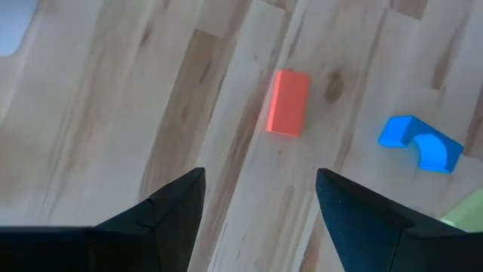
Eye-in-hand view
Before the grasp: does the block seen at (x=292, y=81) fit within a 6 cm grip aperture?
yes

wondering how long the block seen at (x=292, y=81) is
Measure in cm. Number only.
5.9

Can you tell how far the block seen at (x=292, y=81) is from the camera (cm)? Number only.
22.8

